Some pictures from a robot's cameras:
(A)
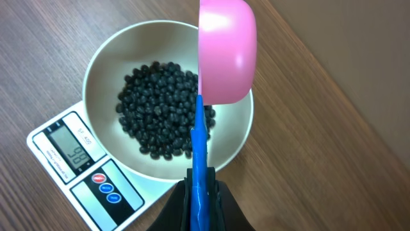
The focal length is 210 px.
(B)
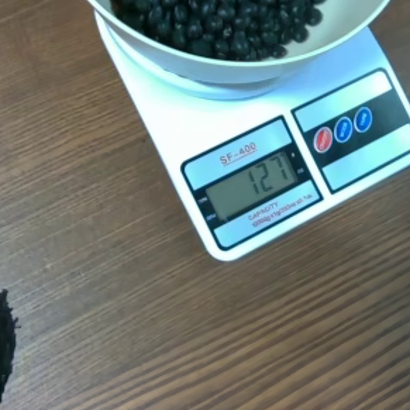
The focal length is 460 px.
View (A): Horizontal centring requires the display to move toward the right.
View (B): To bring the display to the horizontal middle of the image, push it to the left.
